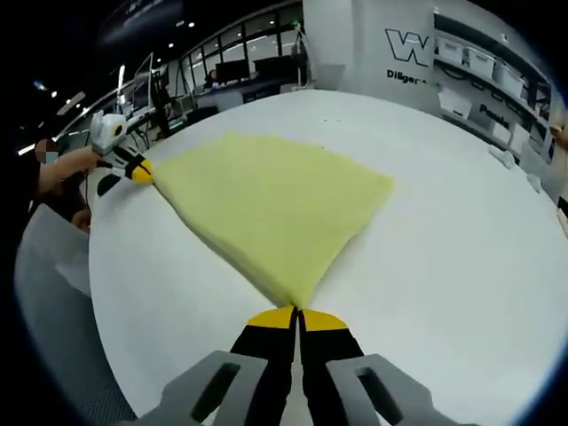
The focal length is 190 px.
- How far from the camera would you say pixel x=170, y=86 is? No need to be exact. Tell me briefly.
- The camera is 3.50 m from pixel x=170, y=86.
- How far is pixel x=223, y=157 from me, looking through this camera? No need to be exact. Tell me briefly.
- Somewhere near 0.30 m.
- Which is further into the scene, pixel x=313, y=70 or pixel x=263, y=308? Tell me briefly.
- Pixel x=313, y=70.
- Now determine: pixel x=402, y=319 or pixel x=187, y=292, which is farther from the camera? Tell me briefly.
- Pixel x=187, y=292 is further.
